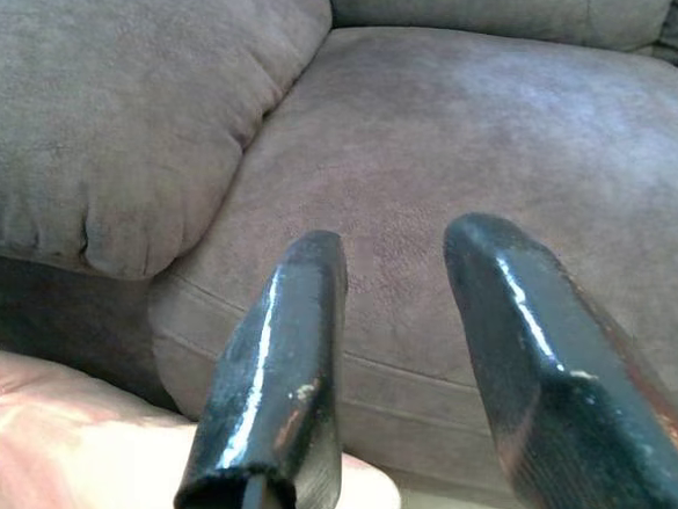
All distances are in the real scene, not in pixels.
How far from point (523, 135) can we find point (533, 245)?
1.170 ft

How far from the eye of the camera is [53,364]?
0.423 meters

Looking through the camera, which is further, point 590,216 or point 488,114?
point 488,114

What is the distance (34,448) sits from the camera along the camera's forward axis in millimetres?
354

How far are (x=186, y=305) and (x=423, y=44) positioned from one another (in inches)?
16.41

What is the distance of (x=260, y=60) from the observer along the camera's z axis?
1.358 ft

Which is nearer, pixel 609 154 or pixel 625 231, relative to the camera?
pixel 625 231

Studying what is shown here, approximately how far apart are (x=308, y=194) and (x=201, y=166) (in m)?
0.082

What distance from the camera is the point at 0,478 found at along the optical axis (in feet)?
1.135

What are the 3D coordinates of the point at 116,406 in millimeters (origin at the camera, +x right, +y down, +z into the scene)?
(-187, 128, 393)

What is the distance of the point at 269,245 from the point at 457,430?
191mm

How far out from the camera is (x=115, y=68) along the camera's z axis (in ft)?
0.907

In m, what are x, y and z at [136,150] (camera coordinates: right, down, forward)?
(-0.117, -0.061, 0.268)

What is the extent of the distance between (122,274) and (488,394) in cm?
25.4

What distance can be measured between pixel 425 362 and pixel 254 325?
270 millimetres

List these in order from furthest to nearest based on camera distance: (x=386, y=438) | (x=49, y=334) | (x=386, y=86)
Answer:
1. (x=386, y=86)
2. (x=49, y=334)
3. (x=386, y=438)

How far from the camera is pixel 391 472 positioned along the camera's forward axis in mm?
390

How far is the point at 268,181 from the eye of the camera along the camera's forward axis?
362 millimetres

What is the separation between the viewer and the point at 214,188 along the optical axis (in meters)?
0.326

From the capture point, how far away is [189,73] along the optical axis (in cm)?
32.1

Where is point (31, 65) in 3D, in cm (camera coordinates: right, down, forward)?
(-16.5, -10.2, 24.9)

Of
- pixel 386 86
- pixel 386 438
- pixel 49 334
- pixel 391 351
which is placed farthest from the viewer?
pixel 386 86

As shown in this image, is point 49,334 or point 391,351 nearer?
point 391,351
